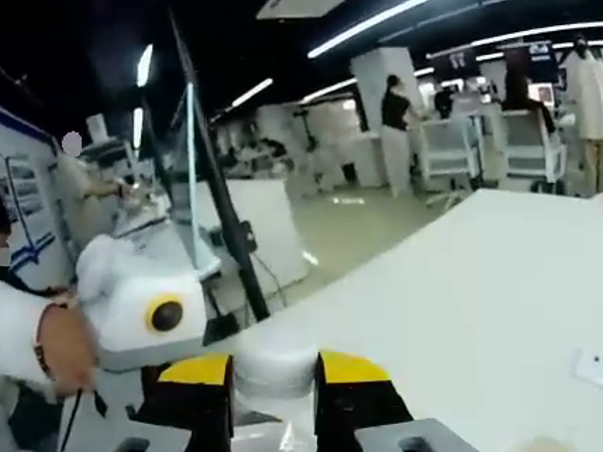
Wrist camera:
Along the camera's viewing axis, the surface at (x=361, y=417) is 2.6 inches out.
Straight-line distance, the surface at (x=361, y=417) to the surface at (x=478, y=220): 28.4 inches.
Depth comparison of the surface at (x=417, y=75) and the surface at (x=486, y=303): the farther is the surface at (x=417, y=75).
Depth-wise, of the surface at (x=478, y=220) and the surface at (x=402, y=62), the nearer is the surface at (x=478, y=220).
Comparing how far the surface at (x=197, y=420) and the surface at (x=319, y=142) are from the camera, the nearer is the surface at (x=197, y=420).
